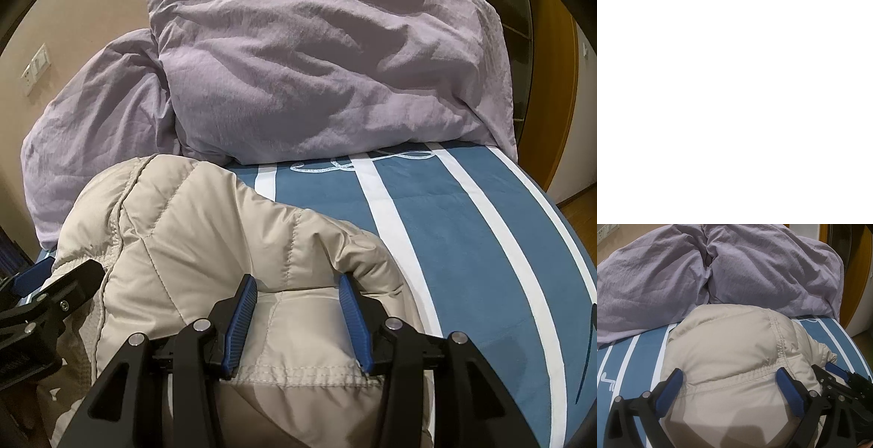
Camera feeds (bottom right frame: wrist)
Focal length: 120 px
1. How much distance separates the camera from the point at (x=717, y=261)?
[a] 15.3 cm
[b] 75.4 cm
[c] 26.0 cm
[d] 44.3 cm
c
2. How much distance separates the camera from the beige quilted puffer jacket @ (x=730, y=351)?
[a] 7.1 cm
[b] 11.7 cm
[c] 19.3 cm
b
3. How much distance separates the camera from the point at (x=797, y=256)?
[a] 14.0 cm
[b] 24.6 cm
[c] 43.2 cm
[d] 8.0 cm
b
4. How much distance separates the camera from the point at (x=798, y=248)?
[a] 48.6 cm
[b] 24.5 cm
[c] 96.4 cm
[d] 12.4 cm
b
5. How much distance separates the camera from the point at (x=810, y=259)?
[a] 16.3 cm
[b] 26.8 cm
b
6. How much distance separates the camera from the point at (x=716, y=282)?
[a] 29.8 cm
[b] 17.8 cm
a
